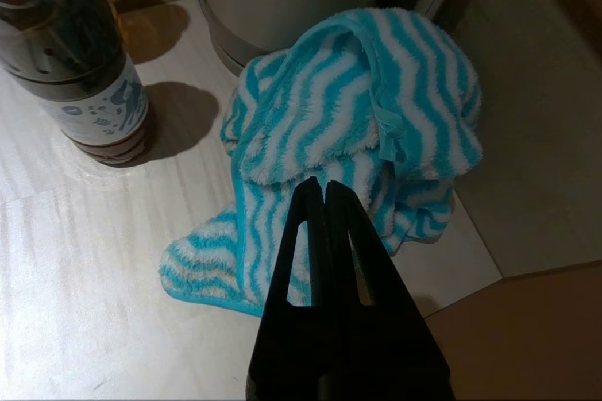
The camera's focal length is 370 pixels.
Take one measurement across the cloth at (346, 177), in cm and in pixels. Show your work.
Real span: about 18.6 cm
Opposite edges: (222, 124), (447, 221)
Span in the image = sqrt((447 - 222)^2 + (221 - 124)^2) = 245 px
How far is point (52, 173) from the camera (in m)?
0.299
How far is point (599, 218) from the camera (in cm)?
21.4
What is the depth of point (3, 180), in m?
0.293
